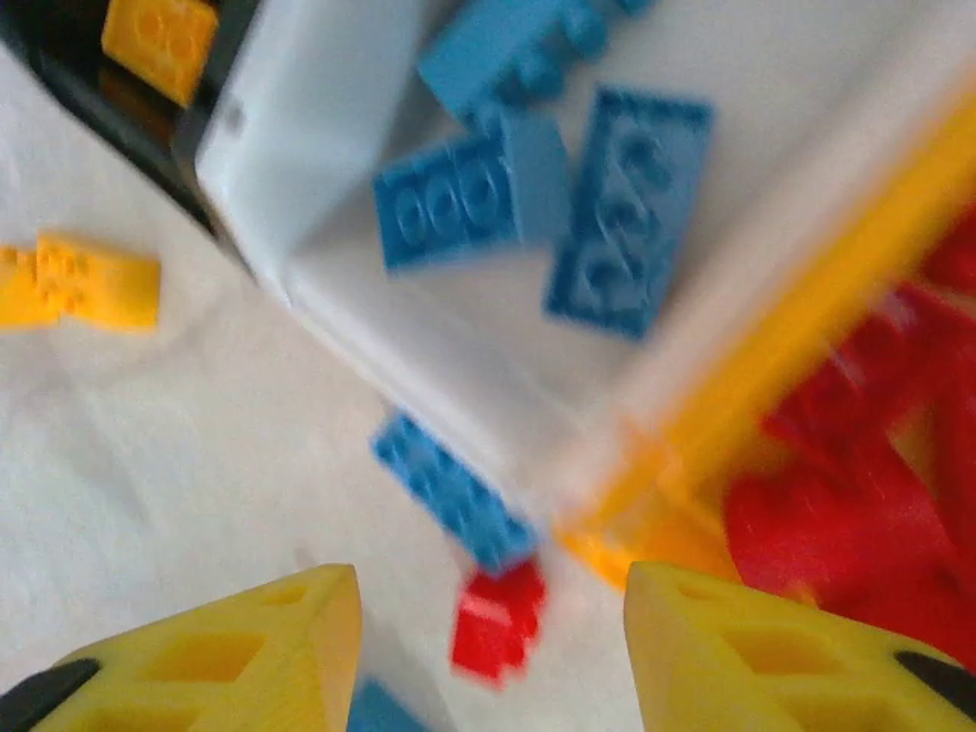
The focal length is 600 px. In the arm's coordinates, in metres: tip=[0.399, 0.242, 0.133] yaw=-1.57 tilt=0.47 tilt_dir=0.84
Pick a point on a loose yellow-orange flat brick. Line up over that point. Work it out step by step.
Loose yellow-orange flat brick: at (77, 281)
Spot straight below the gripper: (552, 507)
Gap right in the image ≈ -0.221 m
Gap up in the image ≈ 0.049 m
Image right, in the arm's axes = (cos(yaw), sin(yaw)) = (cos(-1.57), sin(-1.57)) = (0.001, -1.000)
Image up, in the arm's axes = (-sin(yaw), cos(yaw)) = (1.000, 0.001)
Move = gap right × image right + gap up × image up = -0.221 × (0.001, -1.000) + 0.049 × (1.000, 0.001) = (0.049, 0.221) m
Goal = tip + move = (0.399, 0.242) + (0.049, 0.221) = (0.448, 0.463) m
Length of the move = √(0.049² + 0.221²) = 0.226 m
Lined up to begin with (within 0.02 m)? 0.226 ≥ 0.02, so no
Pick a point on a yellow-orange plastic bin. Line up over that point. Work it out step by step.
Yellow-orange plastic bin: at (763, 383)
Spot straight below the gripper: (552, 507)
Gap right in the image ≈ 0.039 m
Gap up in the image ≈ 0.029 m
Image right, in the arm's axes = (cos(yaw), sin(yaw)) = (cos(-1.57), sin(-1.57)) = (0.001, -1.000)
Image up, in the arm's axes = (-sin(yaw), cos(yaw)) = (1.000, 0.001)
Move = gap right × image right + gap up × image up = 0.039 × (0.001, -1.000) + 0.029 × (1.000, 0.001) = (0.029, -0.039) m
Goal = tip + move = (0.399, 0.242) + (0.029, -0.039) = (0.428, 0.203) m
Length of the move = √(0.029² + (-0.039)²) = 0.049 m
Lined up to begin with (within 0.02 m)? 0.049 ≥ 0.02, so no
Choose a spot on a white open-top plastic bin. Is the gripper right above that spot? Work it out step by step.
White open-top plastic bin: at (353, 138)
Spot straight below the gripper: (552, 507)
Gap right in the image ≈ -0.068 m
Gap up in the image ≈ 0.088 m
Image right, in the arm's axes = (cos(yaw), sin(yaw)) = (cos(-1.57), sin(-1.57)) = (0.001, -1.000)
Image up, in the arm's axes = (-sin(yaw), cos(yaw)) = (1.000, 0.001)
Move = gap right × image right + gap up × image up = -0.068 × (0.001, -1.000) + 0.088 × (1.000, 0.001) = (0.088, 0.068) m
Goal = tip + move = (0.399, 0.242) + (0.088, 0.068) = (0.487, 0.310) m
Length of the move = √(0.088² + 0.068²) = 0.111 m
Lined up (within 0.02 m)? 0.111 ≥ 0.02, so no
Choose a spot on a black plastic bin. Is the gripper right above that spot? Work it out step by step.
Black plastic bin: at (206, 107)
Spot straight below the gripper: (552, 507)
Gap right in the image ≈ -0.084 m
Gap up in the image ≈ 0.089 m
Image right, in the arm's axes = (cos(yaw), sin(yaw)) = (cos(-1.57), sin(-1.57)) = (0.001, -1.000)
Image up, in the arm's axes = (-sin(yaw), cos(yaw)) = (1.000, 0.001)
Move = gap right × image right + gap up × image up = -0.084 × (0.001, -1.000) + 0.089 × (1.000, 0.001) = (0.089, 0.084) m
Goal = tip + move = (0.399, 0.242) + (0.089, 0.084) = (0.488, 0.326) m
Length of the move = √(0.089² + 0.084²) = 0.122 m
Lined up (within 0.02 m)? 0.122 ≥ 0.02, so no
